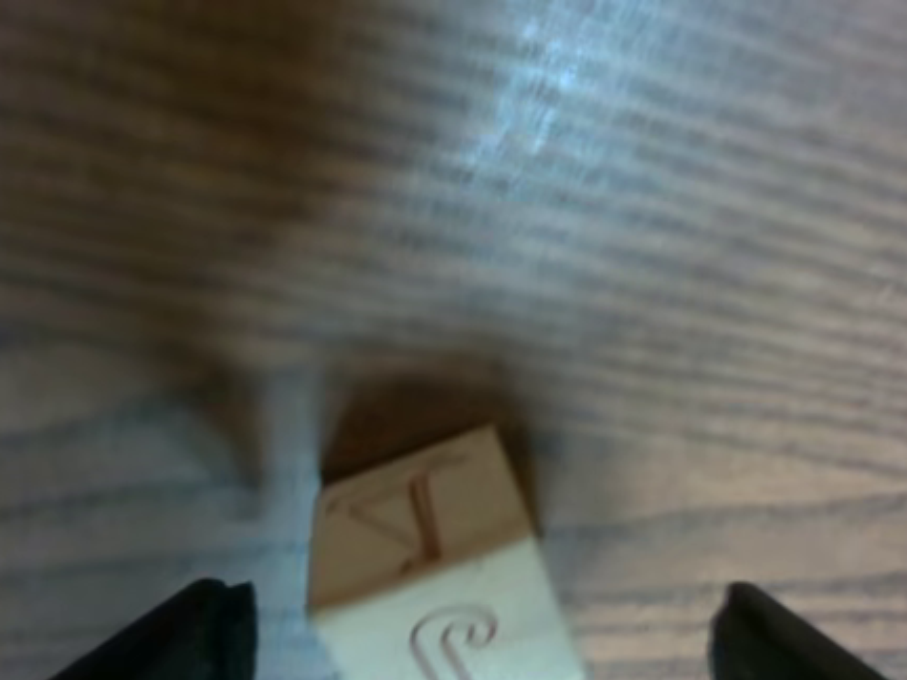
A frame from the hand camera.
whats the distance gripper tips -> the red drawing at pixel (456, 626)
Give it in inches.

It's 0.3 inches.

